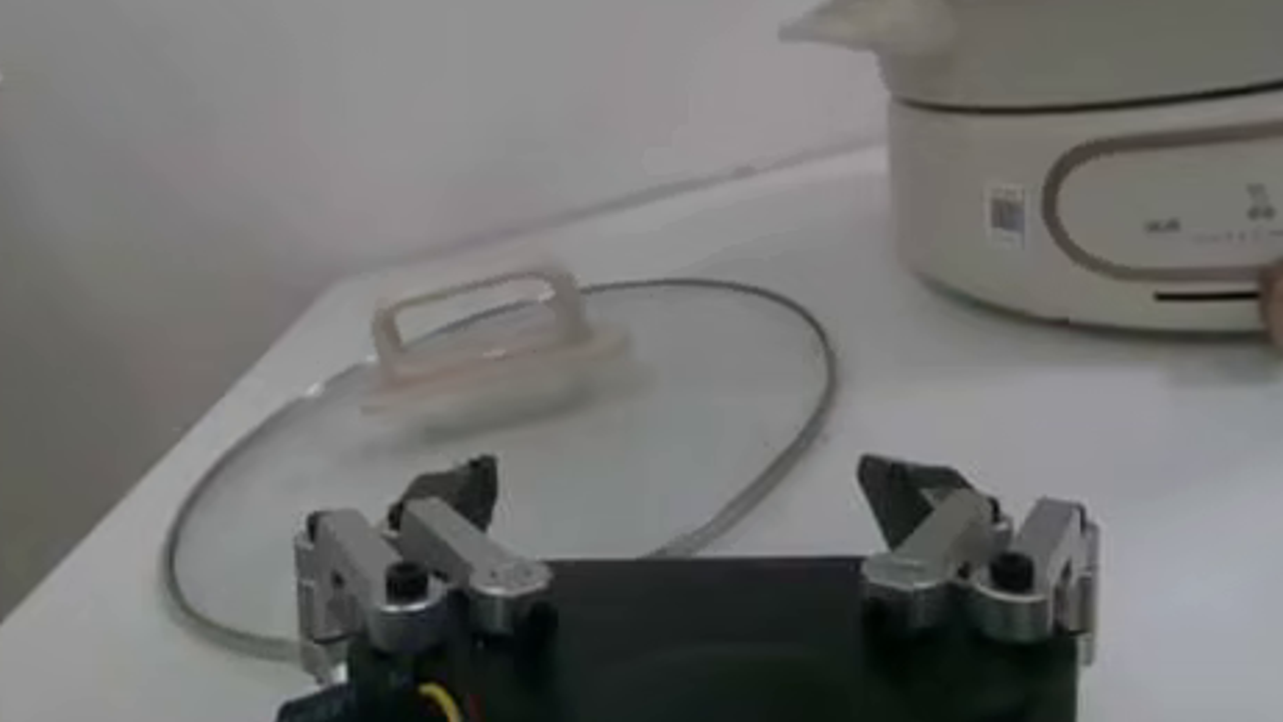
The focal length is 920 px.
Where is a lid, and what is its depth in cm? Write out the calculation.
Pixel: (645, 420)
Opposite edges: (188, 503), (830, 361)
Span in pixels = sqrt((830 - 188)^2 + (503 - 361)^2) = 658 px
Actual span ≈ 29.1 cm
Depth = focal length * actual span / span in pixels = 920 * 29.1 / 658 = 40.7 cm
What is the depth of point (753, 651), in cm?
14.7
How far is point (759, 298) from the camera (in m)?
0.466
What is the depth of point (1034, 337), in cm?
35.6
